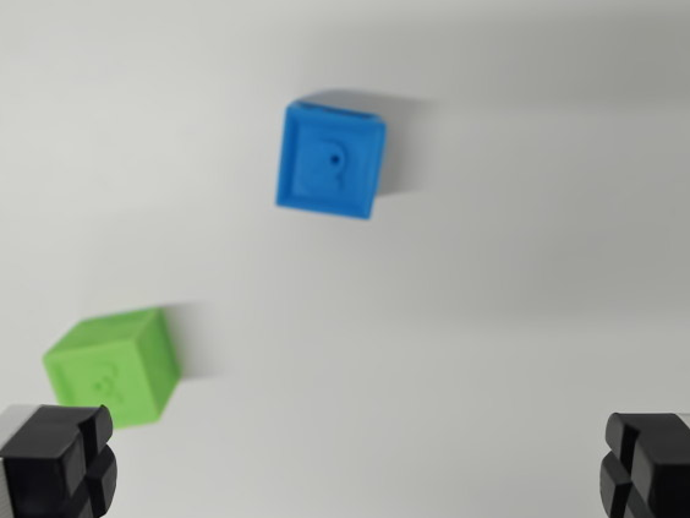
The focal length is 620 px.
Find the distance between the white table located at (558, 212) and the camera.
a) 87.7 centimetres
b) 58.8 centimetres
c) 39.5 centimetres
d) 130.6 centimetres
c)
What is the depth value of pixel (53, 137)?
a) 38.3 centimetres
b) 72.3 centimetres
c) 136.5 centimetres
a)
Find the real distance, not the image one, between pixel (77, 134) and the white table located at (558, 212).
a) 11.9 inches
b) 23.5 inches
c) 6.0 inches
a)
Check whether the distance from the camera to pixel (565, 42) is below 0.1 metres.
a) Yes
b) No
b)
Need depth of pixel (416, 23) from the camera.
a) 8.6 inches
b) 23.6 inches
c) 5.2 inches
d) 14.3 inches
d)
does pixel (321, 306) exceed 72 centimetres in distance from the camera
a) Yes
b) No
b)
